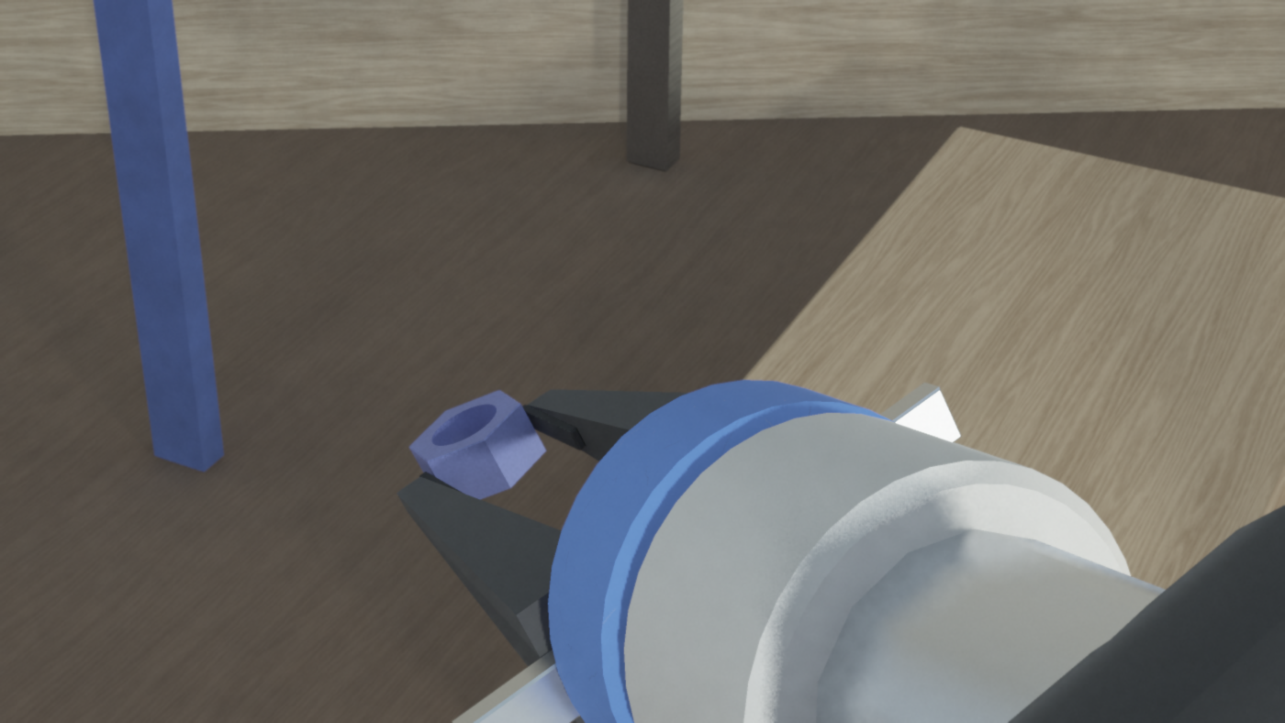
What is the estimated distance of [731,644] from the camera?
326mm

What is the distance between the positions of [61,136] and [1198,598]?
253.3 cm

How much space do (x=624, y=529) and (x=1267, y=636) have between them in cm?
13.1

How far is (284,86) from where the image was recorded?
2654 mm

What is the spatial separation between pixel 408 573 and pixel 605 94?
92.8 centimetres

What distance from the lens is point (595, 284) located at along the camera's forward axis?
2373 millimetres

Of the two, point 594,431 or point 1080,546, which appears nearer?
point 1080,546

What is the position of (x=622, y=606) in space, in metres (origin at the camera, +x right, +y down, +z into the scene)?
(-0.003, 0.041, 0.361)

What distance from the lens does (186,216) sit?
1931mm

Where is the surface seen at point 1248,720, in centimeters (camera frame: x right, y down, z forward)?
(6.9, 4.1, 24.5)

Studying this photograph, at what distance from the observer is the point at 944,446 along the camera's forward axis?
0.343 m

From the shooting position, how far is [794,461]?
1.133 ft

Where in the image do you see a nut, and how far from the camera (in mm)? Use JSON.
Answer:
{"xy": [480, 445], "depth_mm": 494}

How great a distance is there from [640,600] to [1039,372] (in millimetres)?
1128

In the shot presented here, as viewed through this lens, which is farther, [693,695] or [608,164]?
[608,164]

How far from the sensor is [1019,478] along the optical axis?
33.4 cm

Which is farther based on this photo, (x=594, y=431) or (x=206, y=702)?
(x=206, y=702)

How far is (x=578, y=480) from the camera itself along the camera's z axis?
81.26 inches
